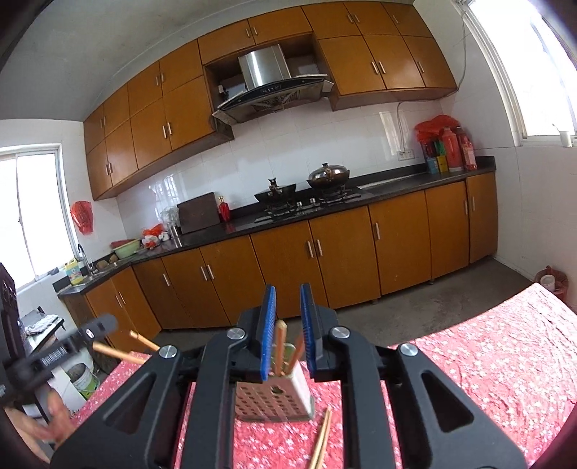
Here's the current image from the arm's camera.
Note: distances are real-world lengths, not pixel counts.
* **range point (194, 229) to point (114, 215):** 1.16 meters.
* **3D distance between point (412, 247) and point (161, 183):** 2.30 meters.
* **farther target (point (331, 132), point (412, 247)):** Point (331, 132).
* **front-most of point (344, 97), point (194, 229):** Point (344, 97).
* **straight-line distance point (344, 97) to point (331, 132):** 0.38 meters.
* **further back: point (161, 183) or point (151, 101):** Point (161, 183).
